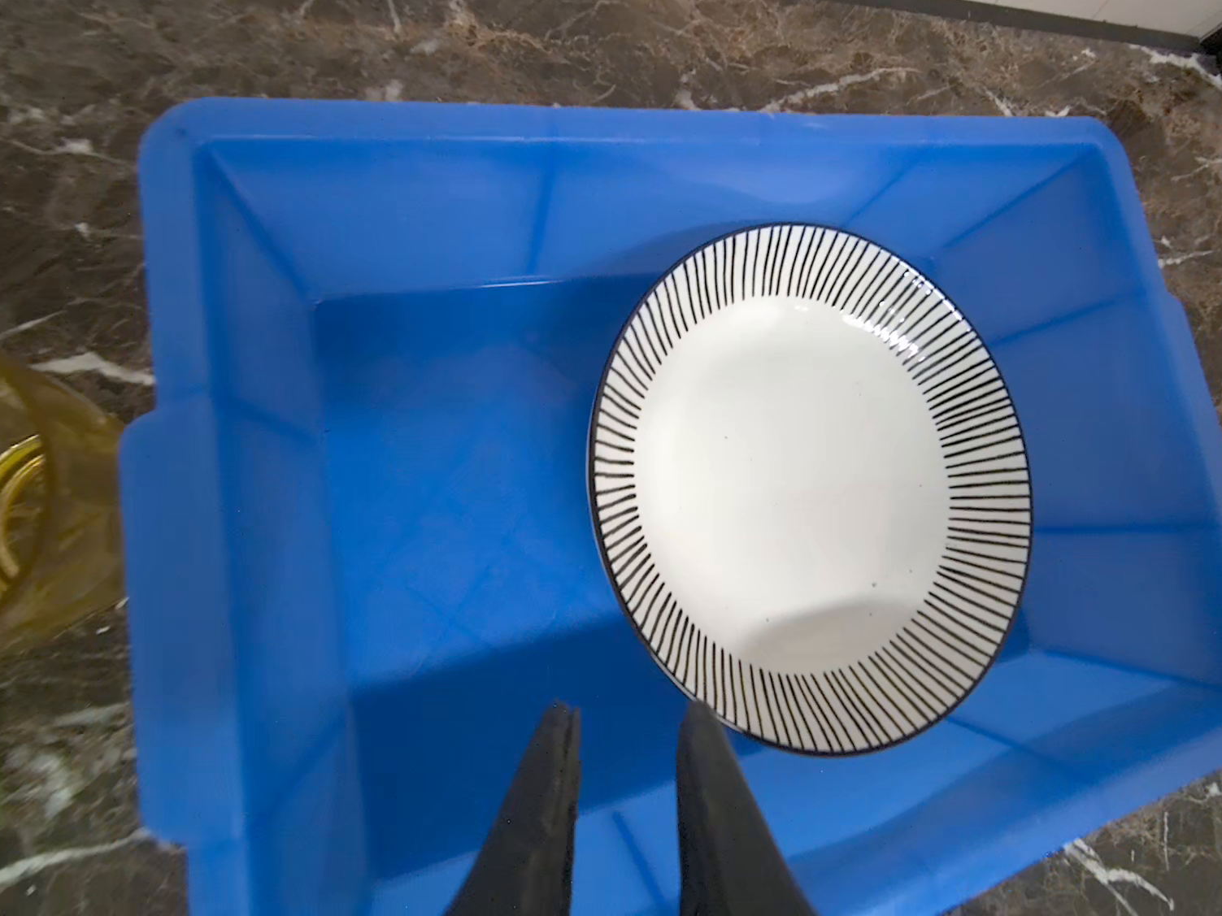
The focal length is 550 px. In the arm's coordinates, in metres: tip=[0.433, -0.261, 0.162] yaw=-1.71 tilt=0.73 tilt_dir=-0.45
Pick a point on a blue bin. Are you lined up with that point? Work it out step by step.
Blue bin: pixel (231, 532)
Going straight down, the gripper lands at: (527, 638)
Gap right in the image ≈ -0.082 m
Gap up in the image ≈ 0.036 m
Image right, in the arm's axes = (cos(yaw), sin(yaw)) = (cos(-1.71), sin(-1.71)) = (-0.139, -0.990)
Image up, in the arm's axes = (-sin(yaw), cos(yaw)) = (0.990, -0.139)
Move = gap right · image right + gap up · image up = -0.082 · (-0.139, -0.990) + 0.036 · (0.990, -0.139) = (0.047, 0.076) m
Target = tip + move = (0.433, -0.261) + (0.047, 0.076) = (0.480, -0.185) m
Distance to move = √(0.047² + 0.076²) = 0.089 m
Lined up (within 0.02 m)? 0.089 ≥ 0.02, so no
